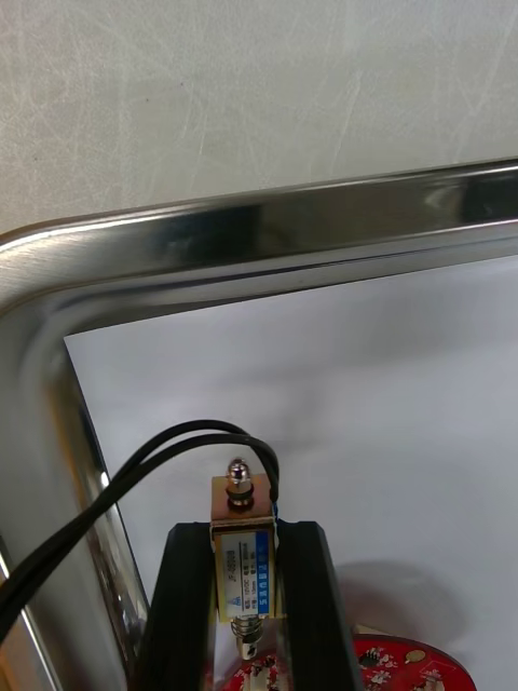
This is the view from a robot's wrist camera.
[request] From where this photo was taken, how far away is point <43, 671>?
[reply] 10.5 cm.
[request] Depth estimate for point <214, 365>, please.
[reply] 11.2 cm.
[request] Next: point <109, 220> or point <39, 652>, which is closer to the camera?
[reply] Point <109, 220>.
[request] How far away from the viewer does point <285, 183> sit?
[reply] 10.3 cm.
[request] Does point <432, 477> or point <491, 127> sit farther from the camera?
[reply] Point <432, 477>.
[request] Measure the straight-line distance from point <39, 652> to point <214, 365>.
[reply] 8.3 cm.
